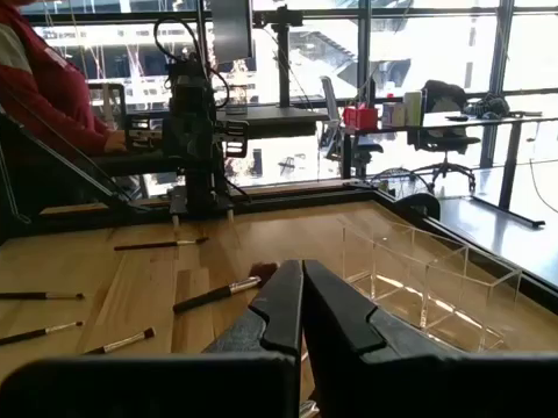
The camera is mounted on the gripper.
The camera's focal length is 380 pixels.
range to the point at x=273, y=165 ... 353 centimeters
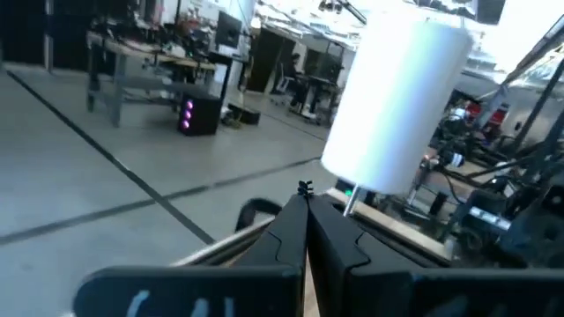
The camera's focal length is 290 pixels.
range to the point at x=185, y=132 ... 343 centimeters
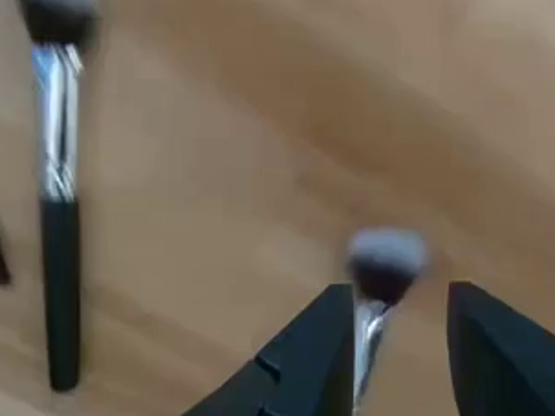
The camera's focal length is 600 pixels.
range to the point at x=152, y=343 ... 22 centimeters
